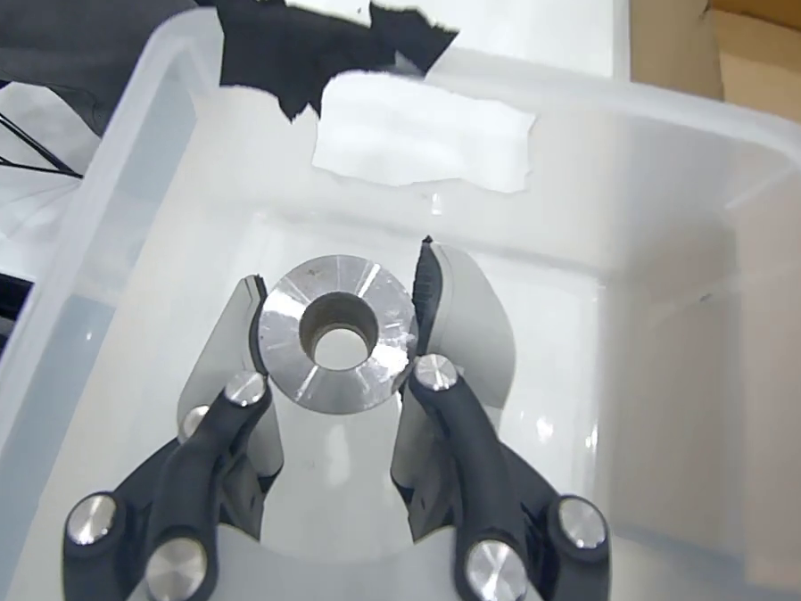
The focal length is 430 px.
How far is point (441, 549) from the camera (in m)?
0.06
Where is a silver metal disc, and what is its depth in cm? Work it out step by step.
Position in the image: (340, 291)
Edge pixels: (336, 255), (336, 414)
Size in the image = 414 − 255 = 159 px
True size ≈ 4.2 cm
Depth = focal length × true size / size in the image = 430 × 4.2 / 159 = 11.4 cm
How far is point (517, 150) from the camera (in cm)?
13.8
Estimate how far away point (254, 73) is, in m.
0.13
